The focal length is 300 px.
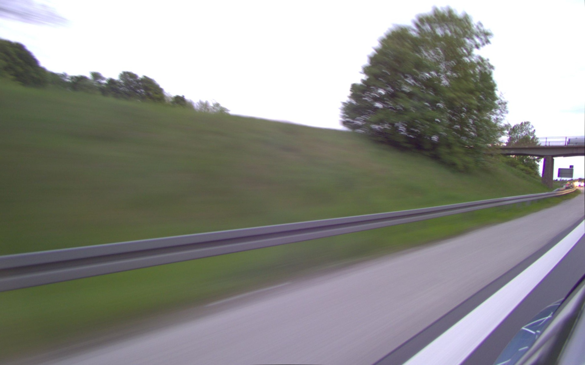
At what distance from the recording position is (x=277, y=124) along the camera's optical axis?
1770 centimetres

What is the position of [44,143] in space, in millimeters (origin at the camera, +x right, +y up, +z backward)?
(-6276, 892, -7794)

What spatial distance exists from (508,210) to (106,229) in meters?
15.3

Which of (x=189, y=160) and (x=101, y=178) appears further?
(x=189, y=160)

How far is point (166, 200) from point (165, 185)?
568 mm

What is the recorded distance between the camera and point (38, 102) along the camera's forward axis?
9.79m

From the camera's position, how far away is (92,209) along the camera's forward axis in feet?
21.6

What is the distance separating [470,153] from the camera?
1146 inches

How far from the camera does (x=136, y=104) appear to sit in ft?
42.2

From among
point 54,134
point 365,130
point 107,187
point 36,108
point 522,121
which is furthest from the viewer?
point 522,121

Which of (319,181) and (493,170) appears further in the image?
(493,170)

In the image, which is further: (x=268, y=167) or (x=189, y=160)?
(x=268, y=167)

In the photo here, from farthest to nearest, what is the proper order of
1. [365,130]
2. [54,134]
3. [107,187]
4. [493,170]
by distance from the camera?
[493,170] > [365,130] > [54,134] > [107,187]

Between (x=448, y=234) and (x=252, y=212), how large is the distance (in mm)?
5393

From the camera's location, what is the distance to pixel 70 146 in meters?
8.16

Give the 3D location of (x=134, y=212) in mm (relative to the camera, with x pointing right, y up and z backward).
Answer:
(-3616, -766, -7105)

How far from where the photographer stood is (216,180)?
932 cm

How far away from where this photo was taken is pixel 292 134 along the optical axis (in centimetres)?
1752

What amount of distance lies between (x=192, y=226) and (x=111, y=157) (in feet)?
11.3

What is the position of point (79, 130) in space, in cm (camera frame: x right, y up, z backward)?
(-622, 140, -899)

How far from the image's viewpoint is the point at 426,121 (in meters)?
23.7

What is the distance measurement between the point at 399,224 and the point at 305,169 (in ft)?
18.4

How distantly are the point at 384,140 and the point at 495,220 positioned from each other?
15.0 meters
